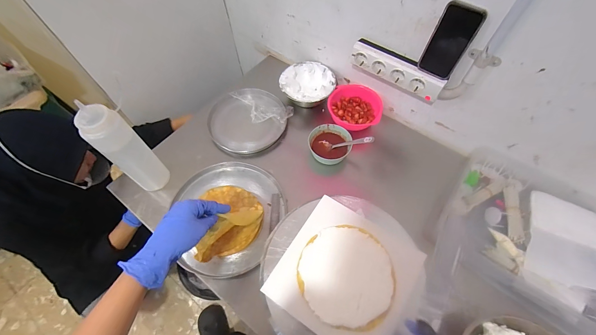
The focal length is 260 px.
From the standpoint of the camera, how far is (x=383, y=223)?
51.6cm

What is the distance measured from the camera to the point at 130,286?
0.330 metres

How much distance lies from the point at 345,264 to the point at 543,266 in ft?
1.495

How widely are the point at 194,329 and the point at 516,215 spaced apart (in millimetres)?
1270

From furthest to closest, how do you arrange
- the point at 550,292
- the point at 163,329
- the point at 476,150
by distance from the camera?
the point at 163,329
the point at 476,150
the point at 550,292

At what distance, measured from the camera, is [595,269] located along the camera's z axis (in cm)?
54.2

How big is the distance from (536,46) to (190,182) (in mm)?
792

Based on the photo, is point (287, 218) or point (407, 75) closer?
point (287, 218)

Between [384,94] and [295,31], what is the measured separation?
0.336 m

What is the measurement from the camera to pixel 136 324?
1.151m

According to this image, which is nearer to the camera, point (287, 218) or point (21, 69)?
point (287, 218)

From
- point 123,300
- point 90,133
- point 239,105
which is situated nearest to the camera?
point 123,300

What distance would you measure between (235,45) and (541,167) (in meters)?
1.043

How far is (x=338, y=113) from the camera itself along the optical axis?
0.783m

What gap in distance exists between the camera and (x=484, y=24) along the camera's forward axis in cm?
49.8

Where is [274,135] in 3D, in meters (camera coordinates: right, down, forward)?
(-0.071, -0.095, 0.788)

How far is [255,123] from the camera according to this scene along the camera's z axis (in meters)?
0.803

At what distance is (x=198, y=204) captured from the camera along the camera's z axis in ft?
1.337

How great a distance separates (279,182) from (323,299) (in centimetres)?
32.9

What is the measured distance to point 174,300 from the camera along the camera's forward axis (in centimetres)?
124.4

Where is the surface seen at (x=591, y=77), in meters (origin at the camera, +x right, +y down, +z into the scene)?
(0.506, -0.156, 0.454)

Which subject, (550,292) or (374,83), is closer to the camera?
(550,292)

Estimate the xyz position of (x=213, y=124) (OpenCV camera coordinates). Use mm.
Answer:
(-252, -128, 791)
